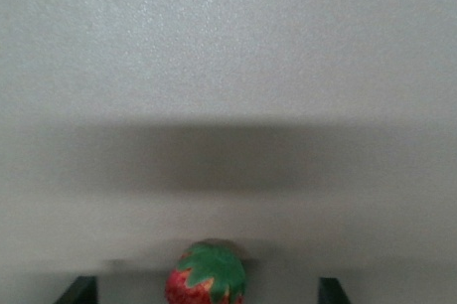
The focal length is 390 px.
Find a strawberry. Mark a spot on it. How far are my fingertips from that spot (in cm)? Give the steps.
Where the fingertips would meet: pixel (208, 287), depth: about 16.4 cm
Strawberry: pixel (206, 283), depth: about 14.2 cm
Ahead = object depth - fingertip depth = 14.2 - 16.4 = -2.2 cm
Right of the fingertips: about 0.1 cm
Down from the fingertips: about -1.0 cm
Straight-line distance = sqrt(ahead^2 + right^2 + down^2) = sqrt((-2.2)^2 + 0.1^2 + (-1.0)^2) = 2.4 cm
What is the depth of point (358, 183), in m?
0.163
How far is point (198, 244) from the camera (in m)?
0.158
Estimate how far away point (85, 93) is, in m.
0.152
